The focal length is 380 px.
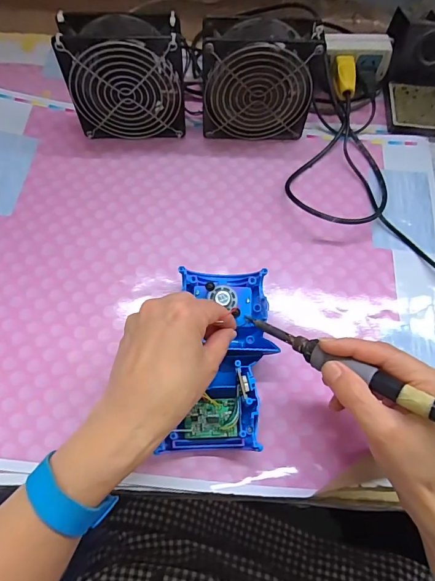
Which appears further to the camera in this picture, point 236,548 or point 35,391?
point 236,548

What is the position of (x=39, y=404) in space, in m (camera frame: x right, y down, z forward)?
(-0.154, 0.098, 0.331)

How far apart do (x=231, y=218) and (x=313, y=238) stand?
0.091 meters

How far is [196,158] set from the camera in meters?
0.451

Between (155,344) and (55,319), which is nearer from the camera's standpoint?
(155,344)

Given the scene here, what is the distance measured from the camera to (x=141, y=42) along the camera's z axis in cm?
36.4

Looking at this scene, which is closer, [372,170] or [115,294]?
[115,294]

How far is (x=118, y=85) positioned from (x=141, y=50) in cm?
4.6

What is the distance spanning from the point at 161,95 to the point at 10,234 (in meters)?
0.218

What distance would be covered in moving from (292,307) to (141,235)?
0.572 ft

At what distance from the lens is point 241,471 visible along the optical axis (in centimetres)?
31.7

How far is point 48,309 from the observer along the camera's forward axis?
36.8 cm

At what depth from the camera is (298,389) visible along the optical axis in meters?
0.344

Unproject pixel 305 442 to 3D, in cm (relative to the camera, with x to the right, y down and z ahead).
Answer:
(7.5, 12.9, 32.7)

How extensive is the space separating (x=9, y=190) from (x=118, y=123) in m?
0.143

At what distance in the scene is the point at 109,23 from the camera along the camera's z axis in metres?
0.357

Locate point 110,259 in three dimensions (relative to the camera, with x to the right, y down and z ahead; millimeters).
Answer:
(-110, -32, 394)

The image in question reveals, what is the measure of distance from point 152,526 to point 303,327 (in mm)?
331

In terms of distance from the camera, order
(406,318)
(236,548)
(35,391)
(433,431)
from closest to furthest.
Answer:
(433,431) < (35,391) < (406,318) < (236,548)

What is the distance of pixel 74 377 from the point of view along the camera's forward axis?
13.46 inches

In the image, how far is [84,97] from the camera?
0.407 metres

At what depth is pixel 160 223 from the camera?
412 millimetres

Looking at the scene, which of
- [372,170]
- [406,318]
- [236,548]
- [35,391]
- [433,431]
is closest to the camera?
[433,431]
